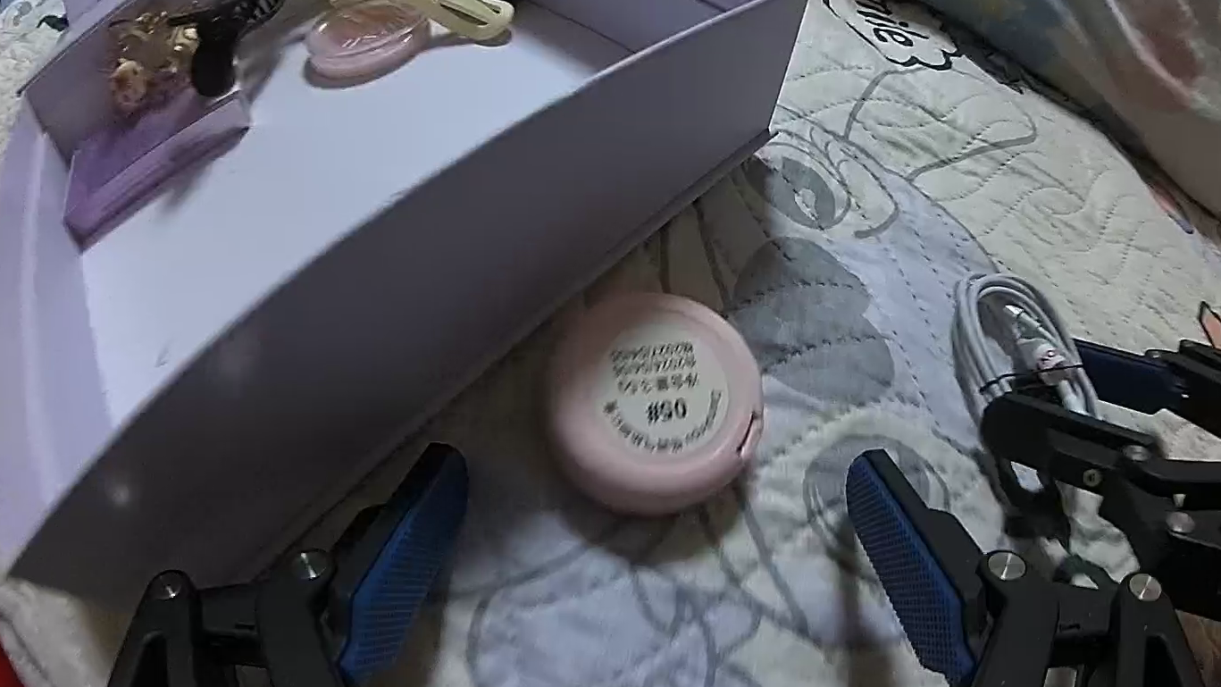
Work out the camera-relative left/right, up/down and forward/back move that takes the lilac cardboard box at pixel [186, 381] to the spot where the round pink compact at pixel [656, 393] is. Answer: Right 0.064 m / down 0.008 m / forward 0.060 m
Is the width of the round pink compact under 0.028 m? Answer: Nope
